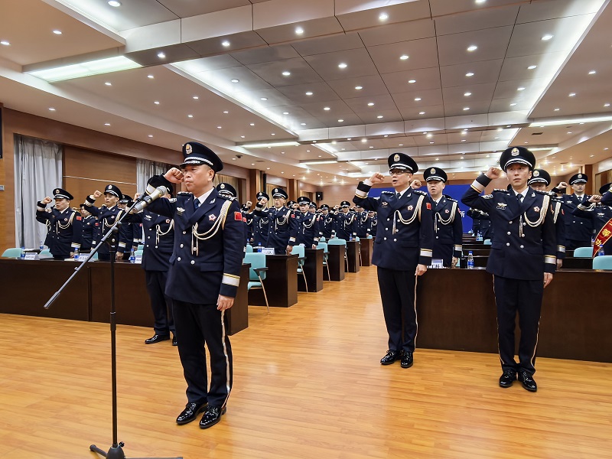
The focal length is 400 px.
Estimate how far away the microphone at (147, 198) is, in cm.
239.1
